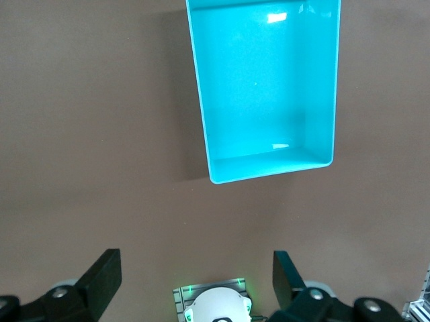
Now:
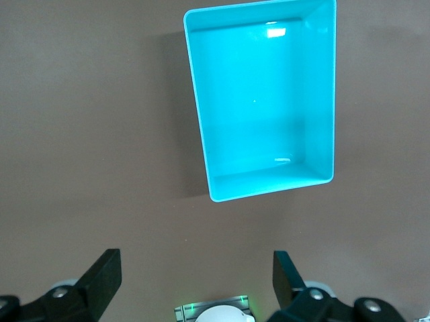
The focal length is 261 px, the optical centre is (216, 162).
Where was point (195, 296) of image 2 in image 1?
[194, 277]
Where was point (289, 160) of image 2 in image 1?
[288, 146]
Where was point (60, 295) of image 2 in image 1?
on the gripper
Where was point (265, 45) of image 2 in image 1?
[267, 27]
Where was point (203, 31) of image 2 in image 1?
[205, 10]
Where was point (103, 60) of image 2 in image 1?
[103, 38]
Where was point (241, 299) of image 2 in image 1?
[238, 282]
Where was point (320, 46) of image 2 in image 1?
[324, 28]
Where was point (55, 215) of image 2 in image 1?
[54, 196]
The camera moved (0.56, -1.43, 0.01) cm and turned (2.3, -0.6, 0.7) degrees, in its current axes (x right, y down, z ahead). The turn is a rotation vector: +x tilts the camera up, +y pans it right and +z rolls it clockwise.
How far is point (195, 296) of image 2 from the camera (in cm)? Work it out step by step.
Same point in image 1: (194, 277)
Lens distortion: small
Without the rotation = (194, 277) rotated by (-2.3, 0.6, -0.7) degrees = (198, 290)
Disparity in y = 290 - 296 = -6 px, too small to triangulate
Depth by eye ≈ 67.1 cm
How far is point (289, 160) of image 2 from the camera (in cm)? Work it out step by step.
Same point in image 1: (288, 146)
Lens distortion: small
Without the rotation = (288, 146) rotated by (-2.3, 0.6, -0.7) degrees = (291, 156)
Disparity in y = 156 - 160 = -4 px, too small to triangulate
Depth by eye ≈ 58.7 cm
